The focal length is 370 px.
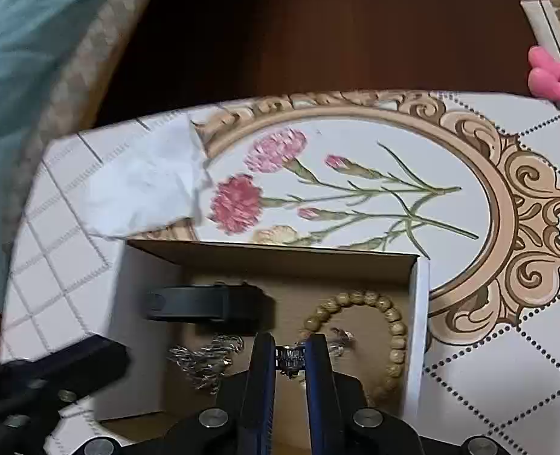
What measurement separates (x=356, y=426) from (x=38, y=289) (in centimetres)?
37.7

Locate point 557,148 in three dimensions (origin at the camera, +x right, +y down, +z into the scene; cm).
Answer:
(20.8, -6.4, 22.0)

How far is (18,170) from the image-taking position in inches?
15.44

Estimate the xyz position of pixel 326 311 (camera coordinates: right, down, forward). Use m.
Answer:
(0.029, 0.053, 0.231)

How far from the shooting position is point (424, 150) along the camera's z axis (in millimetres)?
252

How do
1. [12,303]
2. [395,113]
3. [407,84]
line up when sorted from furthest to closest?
[407,84] → [12,303] → [395,113]

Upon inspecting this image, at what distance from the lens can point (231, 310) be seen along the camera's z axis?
21.4 cm

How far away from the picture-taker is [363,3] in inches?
35.94

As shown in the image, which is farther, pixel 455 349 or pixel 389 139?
pixel 389 139

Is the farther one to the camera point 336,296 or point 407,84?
point 407,84

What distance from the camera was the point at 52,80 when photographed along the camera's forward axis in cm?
43.4

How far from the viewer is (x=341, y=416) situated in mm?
76

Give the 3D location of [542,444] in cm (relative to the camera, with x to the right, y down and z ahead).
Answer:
(16.8, 13.6, 16.4)

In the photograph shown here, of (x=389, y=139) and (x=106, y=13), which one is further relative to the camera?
(x=106, y=13)

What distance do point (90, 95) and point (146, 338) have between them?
435 mm

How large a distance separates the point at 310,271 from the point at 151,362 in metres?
0.130

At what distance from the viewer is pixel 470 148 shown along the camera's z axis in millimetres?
242

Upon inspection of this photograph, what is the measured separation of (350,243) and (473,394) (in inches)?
5.13

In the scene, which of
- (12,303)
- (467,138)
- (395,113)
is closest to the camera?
(467,138)

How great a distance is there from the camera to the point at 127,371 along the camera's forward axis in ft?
0.502

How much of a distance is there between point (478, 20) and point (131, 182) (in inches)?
38.21

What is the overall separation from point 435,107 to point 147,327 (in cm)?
26.5

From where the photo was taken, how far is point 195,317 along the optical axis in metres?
0.212
